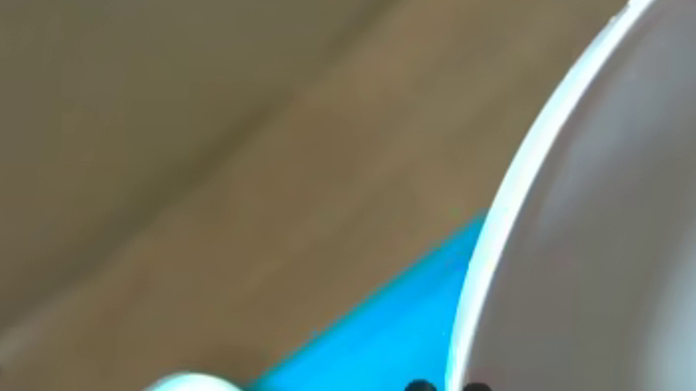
point (449, 84) depth (from camera) = 459 mm
camera range to point (94, 54) = 526 mm
depth of point (244, 198) = 591 mm
